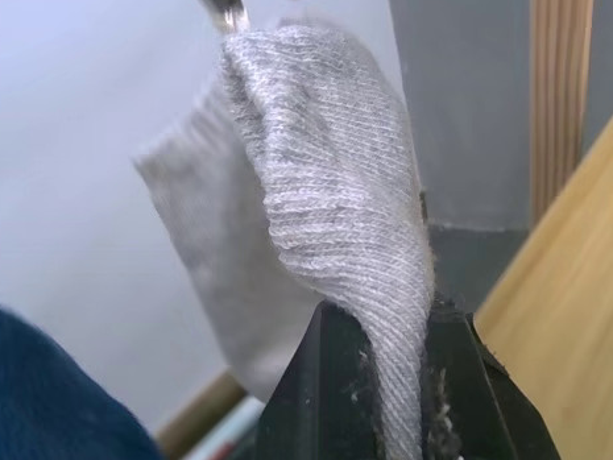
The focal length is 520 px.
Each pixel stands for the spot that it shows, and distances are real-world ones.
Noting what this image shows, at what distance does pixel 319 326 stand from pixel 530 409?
29mm

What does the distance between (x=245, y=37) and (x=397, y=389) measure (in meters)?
0.067

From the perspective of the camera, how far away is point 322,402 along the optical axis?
0.201 ft

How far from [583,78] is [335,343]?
413mm

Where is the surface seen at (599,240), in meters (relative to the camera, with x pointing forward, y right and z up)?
(0.281, 0.164, -0.006)

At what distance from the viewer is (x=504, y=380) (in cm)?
6.5

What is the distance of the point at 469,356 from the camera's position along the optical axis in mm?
66

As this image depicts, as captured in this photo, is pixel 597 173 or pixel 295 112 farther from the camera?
pixel 597 173

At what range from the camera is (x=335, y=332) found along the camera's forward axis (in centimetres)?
7.1

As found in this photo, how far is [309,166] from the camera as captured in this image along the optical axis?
84 mm

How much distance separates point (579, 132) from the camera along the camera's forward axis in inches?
16.70

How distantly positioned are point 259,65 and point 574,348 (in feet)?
0.694

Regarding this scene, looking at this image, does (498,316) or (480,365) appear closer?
(480,365)

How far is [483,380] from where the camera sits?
6.3 centimetres

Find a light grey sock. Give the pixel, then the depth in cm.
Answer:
[327, 168], 8.4 cm

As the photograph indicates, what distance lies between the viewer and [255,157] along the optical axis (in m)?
0.091

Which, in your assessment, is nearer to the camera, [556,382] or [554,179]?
[556,382]

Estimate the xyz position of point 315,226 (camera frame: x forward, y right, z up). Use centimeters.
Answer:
(7.8, 0.1, 0.1)
